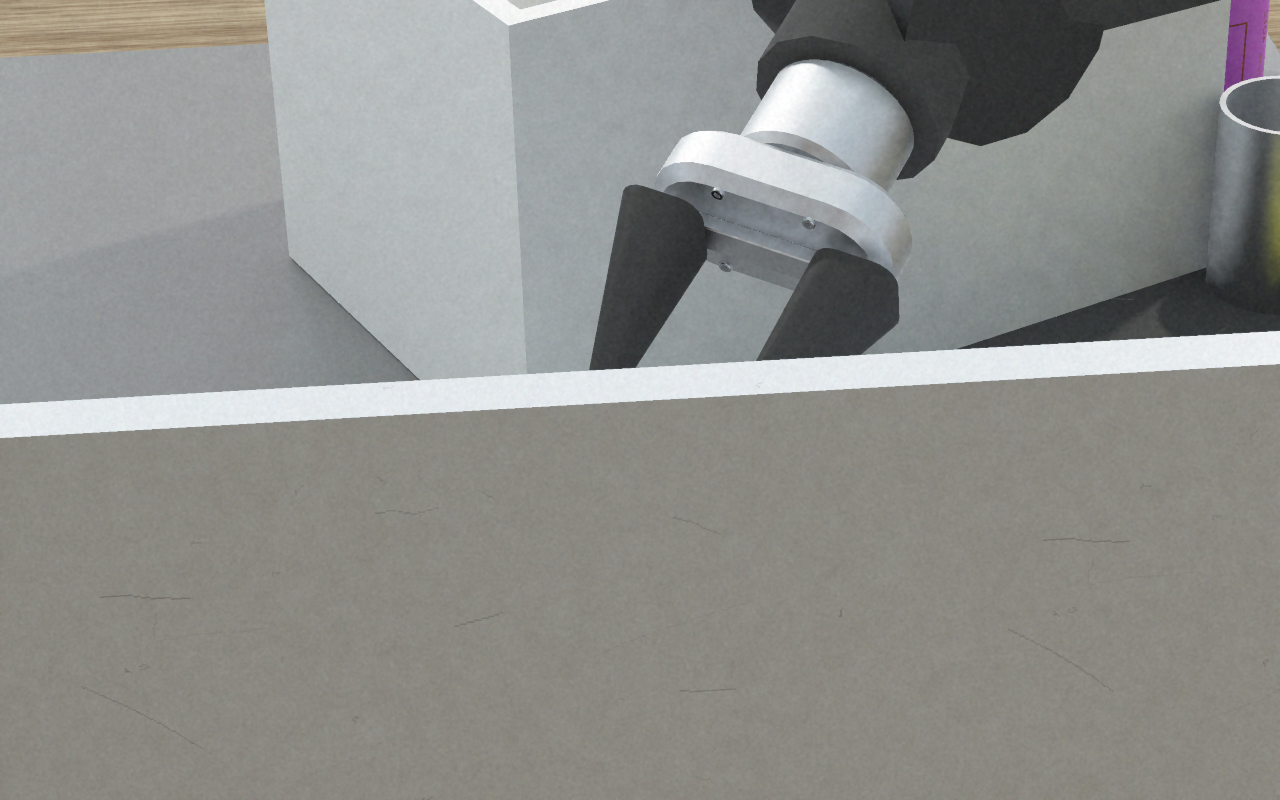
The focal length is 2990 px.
Which is closer to the camera if you compare pixel [1029, 112] and pixel [147, 664]? Format: JSON
Answer:
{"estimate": "pixel [147, 664]"}
What's the depth to pixel [838, 280]? I need it in metres. Format: JSON
Answer:
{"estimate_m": 0.995}
Length of the straight line joining pixel [1169, 42] and pixel [1078, 22]? I need it in metres. Format: JSON
Answer:
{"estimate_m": 0.334}
Pixel [1078, 22] — depth? I need it in metres. Format: JSON
Answer:
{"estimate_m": 1.076}
whats closer to the camera pixel [1148, 371] or pixel [1169, 42]
Format: JSON
Answer:
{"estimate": "pixel [1148, 371]"}
Camera-to-pixel [155, 627] range? I need it in metres. Format: JSON
Answer:
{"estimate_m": 0.928}
How far do you reckon pixel [838, 280] is from pixel [147, 664]? I need it in metres. Format: JSON
Answer:
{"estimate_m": 0.259}
